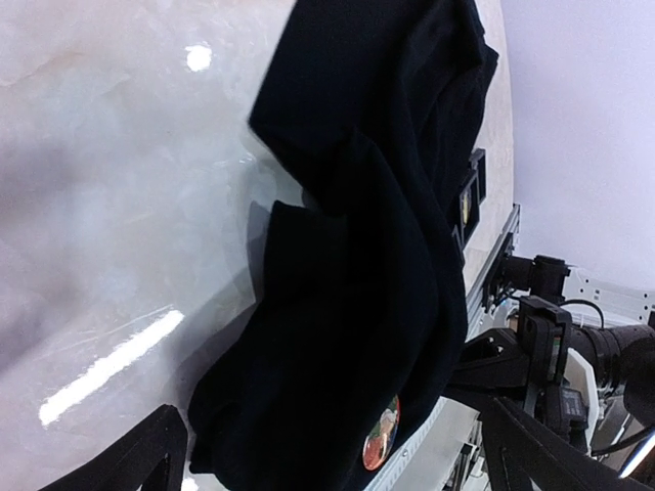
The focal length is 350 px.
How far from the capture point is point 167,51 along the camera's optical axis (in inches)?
4.59

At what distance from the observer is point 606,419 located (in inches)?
26.57

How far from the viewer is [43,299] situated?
0.314 ft

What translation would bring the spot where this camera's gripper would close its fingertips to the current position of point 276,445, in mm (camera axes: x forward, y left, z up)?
(55, 23, -42)

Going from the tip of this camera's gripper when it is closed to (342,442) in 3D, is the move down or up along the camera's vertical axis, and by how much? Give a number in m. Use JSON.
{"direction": "down", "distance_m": 0.037}

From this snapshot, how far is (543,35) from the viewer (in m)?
0.53

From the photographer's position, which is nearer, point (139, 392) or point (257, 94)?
point (139, 392)

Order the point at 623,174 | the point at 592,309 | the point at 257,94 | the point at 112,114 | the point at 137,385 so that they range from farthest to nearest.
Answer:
the point at 623,174 > the point at 592,309 > the point at 257,94 > the point at 137,385 > the point at 112,114

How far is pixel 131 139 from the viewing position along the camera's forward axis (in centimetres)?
11.4

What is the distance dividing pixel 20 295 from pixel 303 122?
14.9 cm

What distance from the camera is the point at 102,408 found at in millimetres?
116

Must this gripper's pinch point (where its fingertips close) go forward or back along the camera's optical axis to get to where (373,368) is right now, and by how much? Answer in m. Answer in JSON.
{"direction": "forward", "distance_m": 0.058}

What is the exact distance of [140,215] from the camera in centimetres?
12.3

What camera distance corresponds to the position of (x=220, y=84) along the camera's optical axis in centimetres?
13.9

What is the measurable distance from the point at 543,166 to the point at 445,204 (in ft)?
1.69

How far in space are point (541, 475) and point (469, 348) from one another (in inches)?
7.56

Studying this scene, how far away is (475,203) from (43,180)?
1.329 feet

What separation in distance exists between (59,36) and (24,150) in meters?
0.04

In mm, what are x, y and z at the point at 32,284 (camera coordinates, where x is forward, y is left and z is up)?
(92, 99, -14)

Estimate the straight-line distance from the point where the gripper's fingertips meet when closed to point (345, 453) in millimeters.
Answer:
64

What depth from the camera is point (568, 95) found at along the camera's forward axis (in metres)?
0.56

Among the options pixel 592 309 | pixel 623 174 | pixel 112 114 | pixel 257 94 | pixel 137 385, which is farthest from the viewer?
pixel 623 174

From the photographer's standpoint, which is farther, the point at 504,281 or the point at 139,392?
the point at 504,281

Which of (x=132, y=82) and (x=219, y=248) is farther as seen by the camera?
(x=219, y=248)

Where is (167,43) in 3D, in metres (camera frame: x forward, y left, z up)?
(0.116, 0.062, 0.078)

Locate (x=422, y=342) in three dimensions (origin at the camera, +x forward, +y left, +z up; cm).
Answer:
(16.8, -4.7, -4.9)

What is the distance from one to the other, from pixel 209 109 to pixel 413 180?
0.372ft
